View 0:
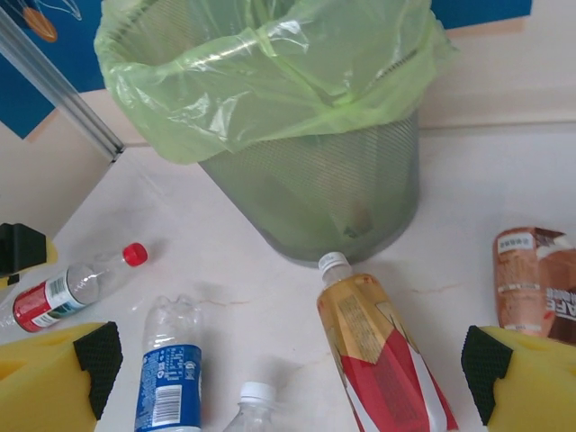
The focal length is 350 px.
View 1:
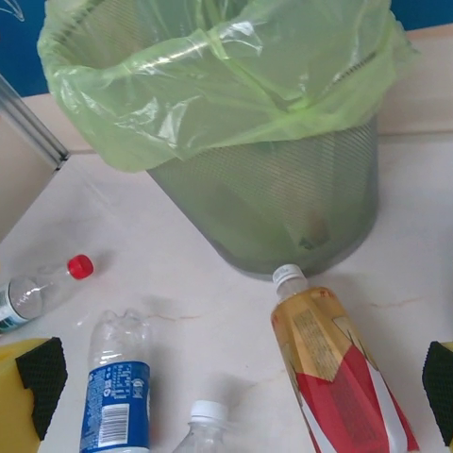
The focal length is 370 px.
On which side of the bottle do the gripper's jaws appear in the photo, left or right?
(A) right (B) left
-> A
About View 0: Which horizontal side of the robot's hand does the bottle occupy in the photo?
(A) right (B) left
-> B
